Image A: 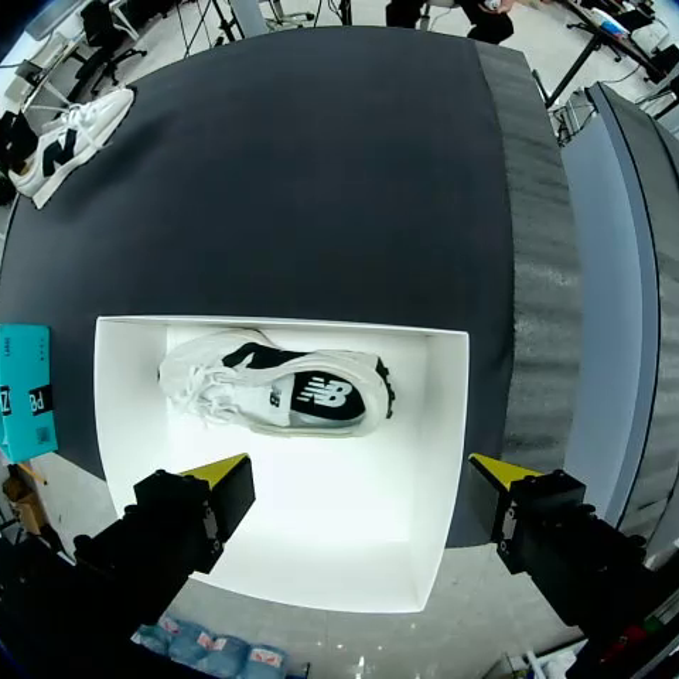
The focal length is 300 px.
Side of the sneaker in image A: left.
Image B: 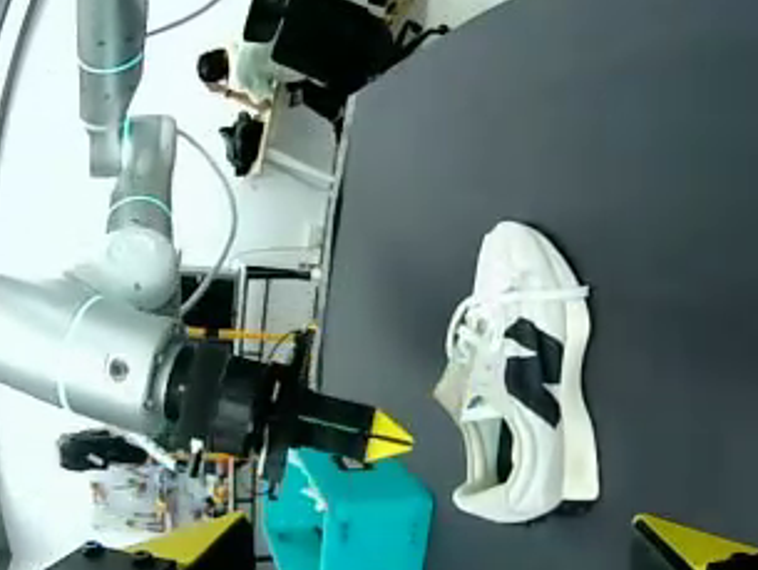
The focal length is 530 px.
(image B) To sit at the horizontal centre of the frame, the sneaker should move left.
